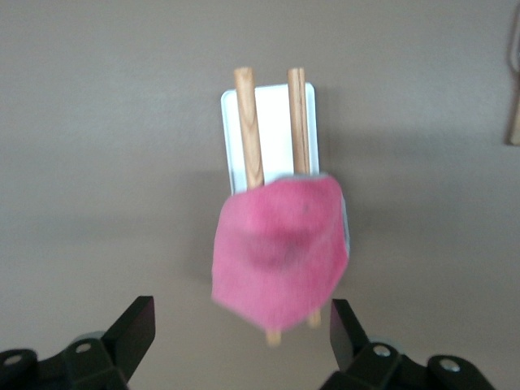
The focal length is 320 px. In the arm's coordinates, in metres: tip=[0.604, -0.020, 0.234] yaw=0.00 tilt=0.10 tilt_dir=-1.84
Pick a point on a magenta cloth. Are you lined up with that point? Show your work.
Magenta cloth: pixel (280, 256)
Where the gripper would land: (253, 250)
Error right in the image ≈ 0.022 m
Error up in the image ≈ -0.006 m
Image right, in the arm's axes = (cos(yaw), sin(yaw)) = (cos(0.00), sin(0.00)) = (1.000, 0.000)
Image up, in the arm's axes = (-sin(yaw), cos(yaw)) = (0.000, 1.000)
Move = error right × image right + error up × image up = 0.022 × (1.000, 0.000) + (-0.006) × (0.000, 1.000) = (0.022, -0.006) m
Goal = tip + move = (0.604, -0.020) + (0.022, -0.006) = (0.626, -0.026) m
Distance to move = √(0.022² + (-0.006)²) = 0.023 m
Lined up (within 0.02 m)? 0.023 ≥ 0.02, so no
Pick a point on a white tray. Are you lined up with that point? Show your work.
White tray: pixel (273, 114)
Where the gripper would land: (253, 250)
Error right in the image ≈ 0.019 m
Error up in the image ≈ 0.121 m
Image right, in the arm's axes = (cos(yaw), sin(yaw)) = (cos(0.00), sin(0.00)) = (1.000, 0.000)
Image up, in the arm's axes = (-sin(yaw), cos(yaw)) = (0.000, 1.000)
Move = error right × image right + error up × image up = 0.019 × (1.000, 0.000) + 0.121 × (0.000, 1.000) = (0.019, 0.121) m
Goal = tip + move = (0.604, -0.020) + (0.019, 0.121) = (0.623, 0.101) m
Distance to move = √(0.019² + 0.121²) = 0.122 m
Lined up (within 0.02 m)? 0.122 ≥ 0.02, so no
